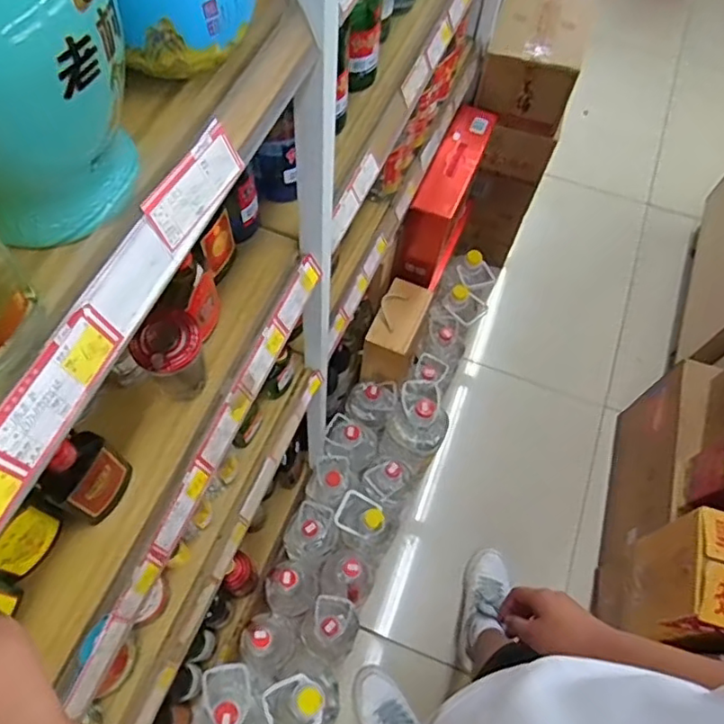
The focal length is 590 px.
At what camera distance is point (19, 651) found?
14.39 inches

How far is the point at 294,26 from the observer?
1.494 feet

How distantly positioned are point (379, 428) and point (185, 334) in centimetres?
100.5

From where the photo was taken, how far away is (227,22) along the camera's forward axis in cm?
36.4

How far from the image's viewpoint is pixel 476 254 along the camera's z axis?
1650mm

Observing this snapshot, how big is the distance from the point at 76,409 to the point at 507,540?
174.9 centimetres

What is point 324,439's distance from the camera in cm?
140.0

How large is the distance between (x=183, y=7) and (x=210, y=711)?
112.0cm

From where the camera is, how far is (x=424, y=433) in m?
1.486

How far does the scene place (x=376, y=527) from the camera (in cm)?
128.6

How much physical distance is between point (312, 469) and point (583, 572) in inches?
35.85

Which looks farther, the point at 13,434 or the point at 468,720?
the point at 468,720

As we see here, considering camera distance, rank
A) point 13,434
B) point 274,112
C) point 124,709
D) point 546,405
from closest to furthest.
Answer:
1. point 13,434
2. point 274,112
3. point 124,709
4. point 546,405

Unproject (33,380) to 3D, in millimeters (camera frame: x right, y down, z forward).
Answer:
(-172, 10, 303)

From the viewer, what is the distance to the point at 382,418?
1.515 metres

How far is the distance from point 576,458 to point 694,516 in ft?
2.116

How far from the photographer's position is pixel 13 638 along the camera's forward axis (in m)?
0.369

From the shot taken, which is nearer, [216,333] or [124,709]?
[216,333]

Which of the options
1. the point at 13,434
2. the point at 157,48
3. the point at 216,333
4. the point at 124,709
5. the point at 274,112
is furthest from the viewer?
the point at 124,709

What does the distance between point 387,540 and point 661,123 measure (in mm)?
1719

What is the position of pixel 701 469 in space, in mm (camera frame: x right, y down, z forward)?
(670, 213, 1204)

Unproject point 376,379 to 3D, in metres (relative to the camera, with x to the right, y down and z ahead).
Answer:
(0.036, 0.047, 1.519)

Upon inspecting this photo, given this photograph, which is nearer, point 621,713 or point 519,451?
point 621,713
